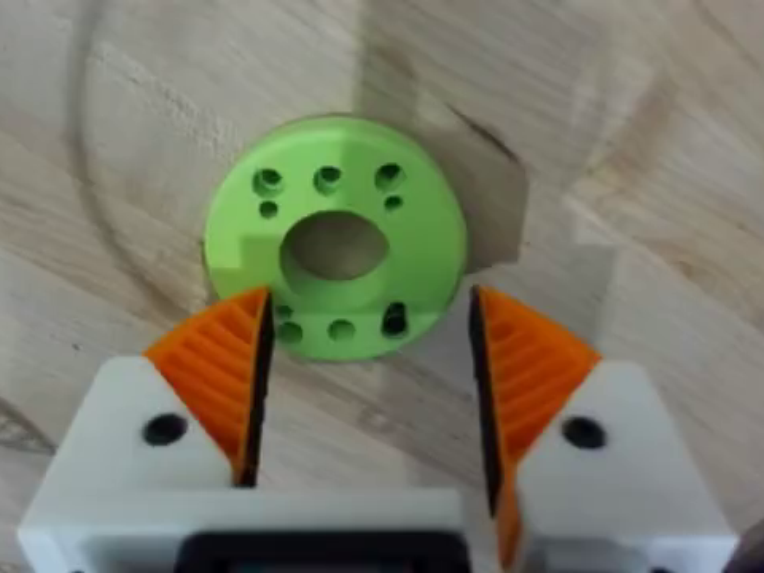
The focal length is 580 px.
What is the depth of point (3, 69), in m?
0.186
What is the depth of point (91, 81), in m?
0.187
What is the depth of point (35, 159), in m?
0.201
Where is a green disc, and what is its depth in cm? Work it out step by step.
Location: (331, 166)
Endpoints: (240, 158), (440, 316)
Span in pixels = sqrt((440 - 240)^2 + (316 - 158)^2) = 255 px
Physical span ≈ 8.6 cm
Depth = focal length * physical span / span in pixels = 580 * 8.6 / 255 = 19.6 cm
